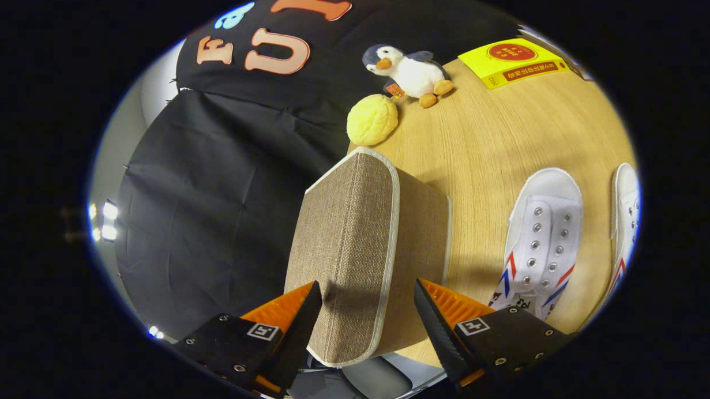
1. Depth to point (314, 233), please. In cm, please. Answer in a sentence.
Its depth is about 22.6cm.
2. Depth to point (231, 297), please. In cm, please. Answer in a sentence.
Its depth is about 73.5cm.
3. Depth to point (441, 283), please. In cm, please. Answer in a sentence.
Its depth is about 22.3cm.
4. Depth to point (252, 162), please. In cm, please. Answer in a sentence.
Its depth is about 92.4cm.
